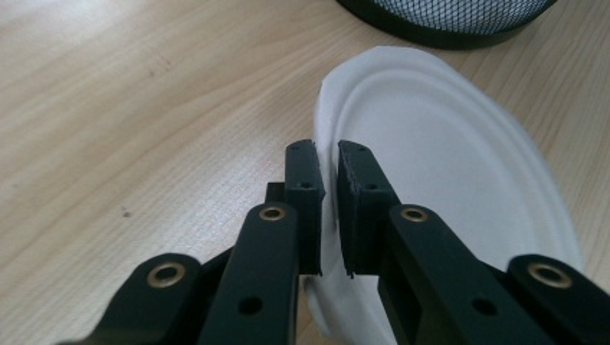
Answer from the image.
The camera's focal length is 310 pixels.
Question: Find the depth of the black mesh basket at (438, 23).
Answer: Its depth is about 7.6 inches.

